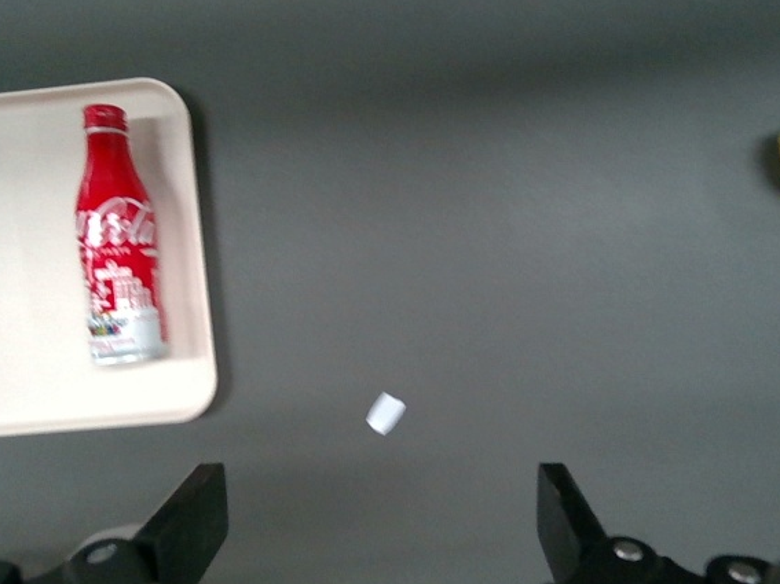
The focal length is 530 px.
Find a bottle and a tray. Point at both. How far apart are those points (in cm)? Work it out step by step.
Bottle: pixel (114, 208), depth ≈ 38.7 cm
Tray: pixel (32, 379), depth ≈ 42.4 cm
Difference across the image ≈ 16.0 cm
Depth difference = 42.4 - 38.7 = 3.7 cm
Distance = √(difference across the image² + depth difference²) = √(16.0² + 3.7²) = 16.4 cm
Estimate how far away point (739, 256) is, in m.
0.409
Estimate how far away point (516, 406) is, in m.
0.417
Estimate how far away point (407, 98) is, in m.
0.415
